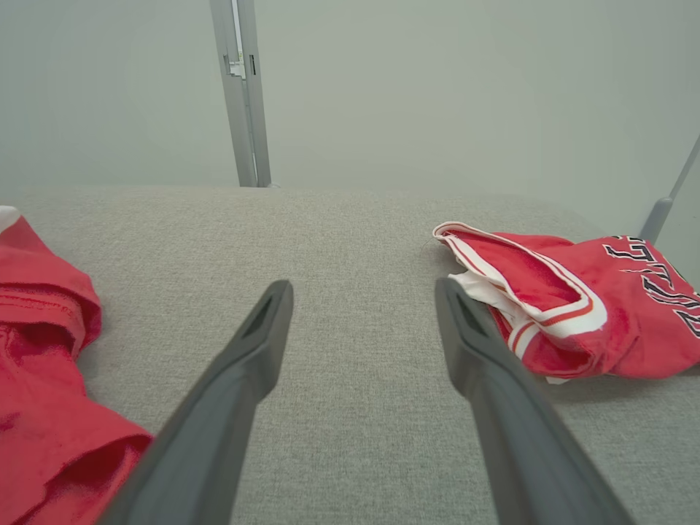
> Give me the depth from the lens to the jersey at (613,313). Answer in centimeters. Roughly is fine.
21
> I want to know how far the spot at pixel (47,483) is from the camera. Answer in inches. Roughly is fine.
5
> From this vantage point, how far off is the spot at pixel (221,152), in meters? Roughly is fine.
0.78
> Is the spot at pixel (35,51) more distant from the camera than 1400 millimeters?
No
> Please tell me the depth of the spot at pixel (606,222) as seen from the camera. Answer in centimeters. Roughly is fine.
88
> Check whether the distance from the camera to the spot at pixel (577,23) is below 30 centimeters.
No
